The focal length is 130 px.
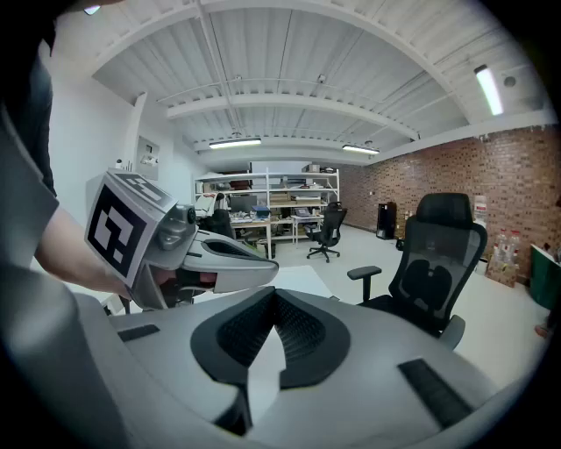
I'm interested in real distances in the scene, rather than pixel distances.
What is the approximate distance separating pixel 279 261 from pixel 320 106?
108.76 inches

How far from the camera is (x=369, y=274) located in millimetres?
645

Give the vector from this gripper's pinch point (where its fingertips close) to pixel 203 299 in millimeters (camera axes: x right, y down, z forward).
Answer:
(-267, 236, 309)

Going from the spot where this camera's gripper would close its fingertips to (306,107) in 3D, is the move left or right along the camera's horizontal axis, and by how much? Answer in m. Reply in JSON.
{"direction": "right", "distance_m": 0.485}

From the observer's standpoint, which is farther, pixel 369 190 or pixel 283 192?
pixel 369 190

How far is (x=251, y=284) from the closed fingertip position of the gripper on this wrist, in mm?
21

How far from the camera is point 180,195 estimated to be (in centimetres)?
240.7

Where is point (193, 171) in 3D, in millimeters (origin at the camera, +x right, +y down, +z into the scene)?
(-2176, -1320, 2972)

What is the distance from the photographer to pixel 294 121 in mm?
2410

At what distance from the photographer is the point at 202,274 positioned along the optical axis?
10.1 cm

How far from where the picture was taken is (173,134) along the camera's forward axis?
1816 mm

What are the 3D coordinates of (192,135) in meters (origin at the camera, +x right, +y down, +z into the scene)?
(-2.013, -2.064, 2.486)

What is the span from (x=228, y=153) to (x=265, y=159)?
1063mm

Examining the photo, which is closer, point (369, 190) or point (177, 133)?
point (177, 133)

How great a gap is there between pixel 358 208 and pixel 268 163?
144.00 inches

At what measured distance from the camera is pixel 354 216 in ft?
15.374

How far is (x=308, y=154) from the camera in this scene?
3540mm

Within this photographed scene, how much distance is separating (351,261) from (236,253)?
2497 millimetres

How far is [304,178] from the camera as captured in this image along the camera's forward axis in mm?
3544

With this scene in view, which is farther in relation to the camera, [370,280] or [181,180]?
[181,180]

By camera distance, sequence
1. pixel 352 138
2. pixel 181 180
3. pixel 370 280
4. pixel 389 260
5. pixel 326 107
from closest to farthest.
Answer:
pixel 370 280 < pixel 326 107 < pixel 389 260 < pixel 181 180 < pixel 352 138

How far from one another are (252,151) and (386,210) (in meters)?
4.041

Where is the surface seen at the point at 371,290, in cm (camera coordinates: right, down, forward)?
(118.1, 86.1, 134.4)

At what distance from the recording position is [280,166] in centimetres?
434.1

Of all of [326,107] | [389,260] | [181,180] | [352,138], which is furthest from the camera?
[352,138]

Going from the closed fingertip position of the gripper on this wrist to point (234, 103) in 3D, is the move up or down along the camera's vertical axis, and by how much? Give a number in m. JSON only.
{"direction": "up", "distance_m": 1.842}

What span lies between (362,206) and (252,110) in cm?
446.7
